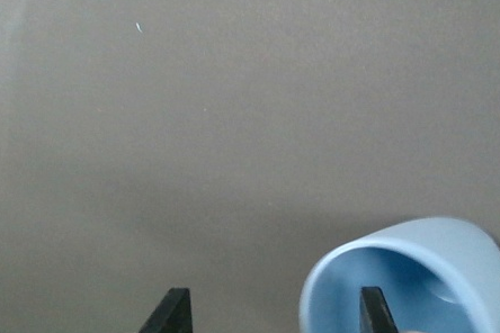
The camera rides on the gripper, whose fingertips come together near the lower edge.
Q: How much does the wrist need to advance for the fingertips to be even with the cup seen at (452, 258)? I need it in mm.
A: Approximately 30 mm.
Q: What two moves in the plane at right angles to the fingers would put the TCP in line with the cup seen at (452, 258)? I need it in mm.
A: That's 76 mm right and 17 mm up.
